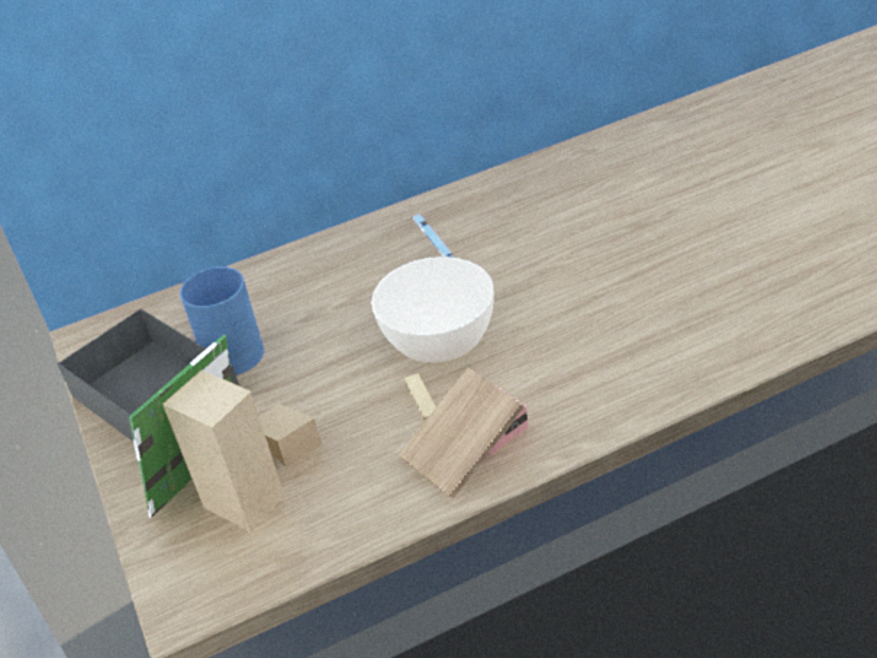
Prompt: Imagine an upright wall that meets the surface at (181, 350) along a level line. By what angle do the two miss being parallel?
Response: About 1 deg.

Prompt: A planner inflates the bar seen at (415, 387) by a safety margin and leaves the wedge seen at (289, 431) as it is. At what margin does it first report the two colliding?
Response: About 10.7 cm.

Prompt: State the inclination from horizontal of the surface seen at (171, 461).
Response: About 75 deg.

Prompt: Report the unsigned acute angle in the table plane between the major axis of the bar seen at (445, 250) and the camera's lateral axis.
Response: About 66 deg.

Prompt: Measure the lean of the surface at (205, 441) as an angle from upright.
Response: About 0 deg.

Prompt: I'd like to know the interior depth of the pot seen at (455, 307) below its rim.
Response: About 5.2 cm.

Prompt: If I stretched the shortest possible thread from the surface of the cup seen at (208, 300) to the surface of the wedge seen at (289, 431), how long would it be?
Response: About 7.2 cm.

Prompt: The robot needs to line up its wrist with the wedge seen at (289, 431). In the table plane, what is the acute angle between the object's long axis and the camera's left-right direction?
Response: About 52 deg.

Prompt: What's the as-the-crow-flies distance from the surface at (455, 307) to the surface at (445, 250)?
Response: About 11.5 cm.

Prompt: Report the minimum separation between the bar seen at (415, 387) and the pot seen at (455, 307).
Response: About 1.9 cm.

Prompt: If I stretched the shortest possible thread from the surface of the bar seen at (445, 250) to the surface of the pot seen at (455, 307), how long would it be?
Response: About 7.7 cm.

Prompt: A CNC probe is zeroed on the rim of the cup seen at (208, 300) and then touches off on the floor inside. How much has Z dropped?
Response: About 9.9 cm.

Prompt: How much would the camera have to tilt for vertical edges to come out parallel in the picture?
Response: About 40 deg.

